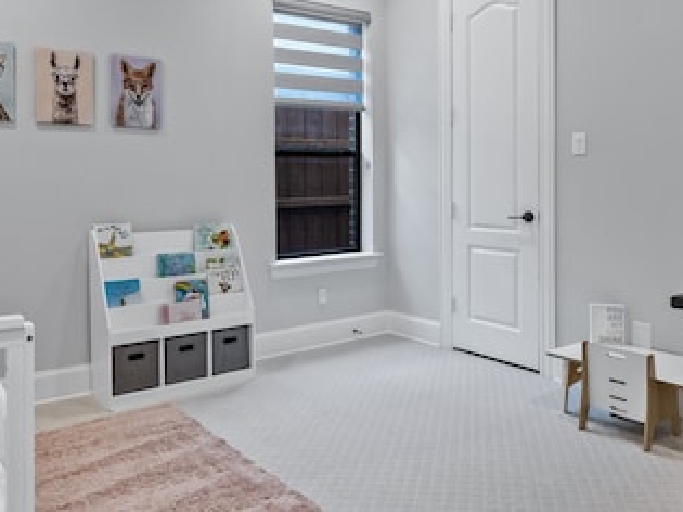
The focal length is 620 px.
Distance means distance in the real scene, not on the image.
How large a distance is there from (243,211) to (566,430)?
1.90 meters

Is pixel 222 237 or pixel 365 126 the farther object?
pixel 365 126

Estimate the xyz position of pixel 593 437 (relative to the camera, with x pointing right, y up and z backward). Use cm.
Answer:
(100, -72, -286)

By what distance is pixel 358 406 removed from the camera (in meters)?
3.06

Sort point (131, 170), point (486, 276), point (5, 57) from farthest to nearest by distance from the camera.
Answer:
point (486, 276)
point (131, 170)
point (5, 57)

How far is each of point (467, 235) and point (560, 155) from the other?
0.74 metres

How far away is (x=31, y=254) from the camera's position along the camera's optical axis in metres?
2.78

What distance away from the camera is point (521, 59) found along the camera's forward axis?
345 centimetres

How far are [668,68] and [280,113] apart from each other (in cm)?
200

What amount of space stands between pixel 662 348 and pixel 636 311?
18 centimetres

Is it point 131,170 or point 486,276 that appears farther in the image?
point 486,276

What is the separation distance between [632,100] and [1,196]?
297cm

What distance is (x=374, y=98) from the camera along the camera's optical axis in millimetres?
4163

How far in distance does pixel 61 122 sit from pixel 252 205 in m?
1.21

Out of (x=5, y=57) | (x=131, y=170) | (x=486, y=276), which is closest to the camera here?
(x=5, y=57)

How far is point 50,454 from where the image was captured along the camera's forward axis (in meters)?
2.39

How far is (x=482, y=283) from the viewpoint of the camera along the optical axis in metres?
3.82

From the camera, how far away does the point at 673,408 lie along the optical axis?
289 centimetres

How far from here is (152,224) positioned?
10.5 ft

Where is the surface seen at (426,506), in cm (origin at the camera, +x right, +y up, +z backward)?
(25, -80, -222)

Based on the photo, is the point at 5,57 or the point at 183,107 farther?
the point at 183,107

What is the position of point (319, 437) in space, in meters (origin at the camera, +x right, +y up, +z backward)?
(-0.11, -0.74, -2.71)

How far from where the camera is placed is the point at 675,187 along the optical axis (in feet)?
9.85
